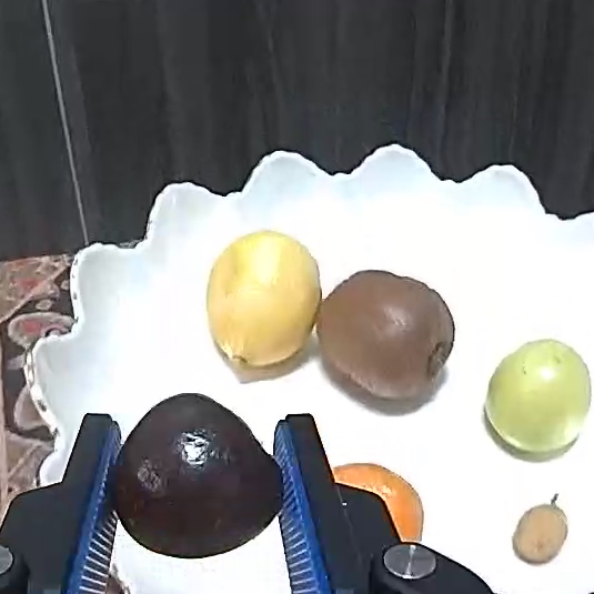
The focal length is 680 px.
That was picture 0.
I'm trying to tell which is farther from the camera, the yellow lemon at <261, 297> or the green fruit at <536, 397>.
yellow lemon
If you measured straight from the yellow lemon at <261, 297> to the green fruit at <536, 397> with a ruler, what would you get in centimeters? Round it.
13
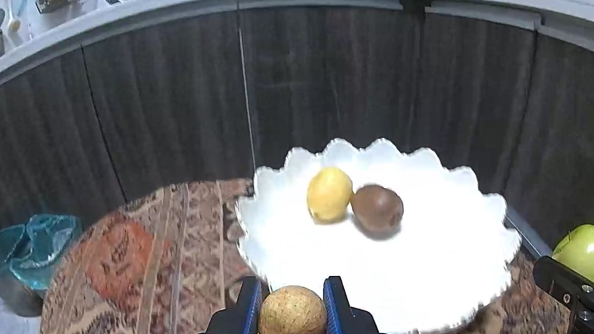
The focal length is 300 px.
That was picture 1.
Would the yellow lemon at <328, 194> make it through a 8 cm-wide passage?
Yes
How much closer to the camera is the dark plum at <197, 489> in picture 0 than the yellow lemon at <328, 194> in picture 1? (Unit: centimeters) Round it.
23
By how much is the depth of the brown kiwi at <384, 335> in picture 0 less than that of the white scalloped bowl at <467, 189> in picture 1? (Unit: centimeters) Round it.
4
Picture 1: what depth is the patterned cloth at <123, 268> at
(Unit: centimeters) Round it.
31
